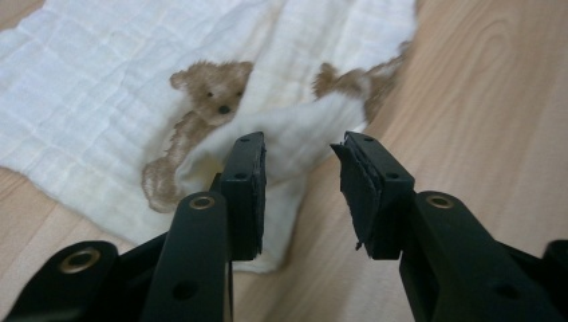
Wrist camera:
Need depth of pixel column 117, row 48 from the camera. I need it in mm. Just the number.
151
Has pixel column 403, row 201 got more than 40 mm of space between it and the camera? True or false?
True.
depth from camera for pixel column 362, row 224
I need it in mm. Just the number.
86
